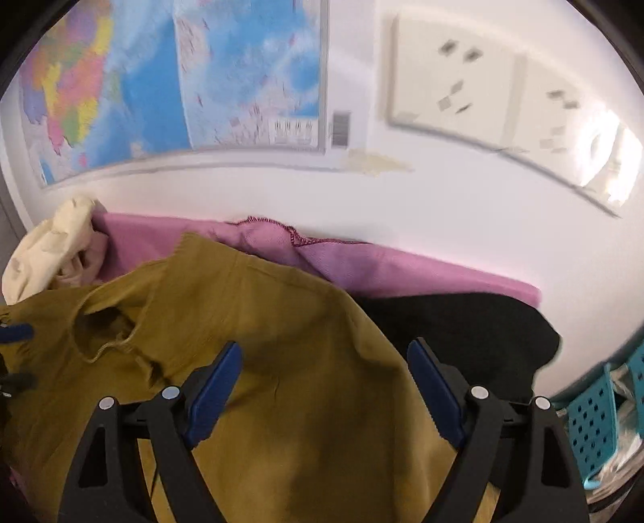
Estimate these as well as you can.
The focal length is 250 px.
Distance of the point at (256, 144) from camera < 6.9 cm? No.
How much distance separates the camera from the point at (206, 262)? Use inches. The point at (206, 262) sits about 6.5 in away.
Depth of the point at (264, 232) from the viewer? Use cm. Depth: 22.6 cm.
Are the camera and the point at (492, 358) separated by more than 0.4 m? No.
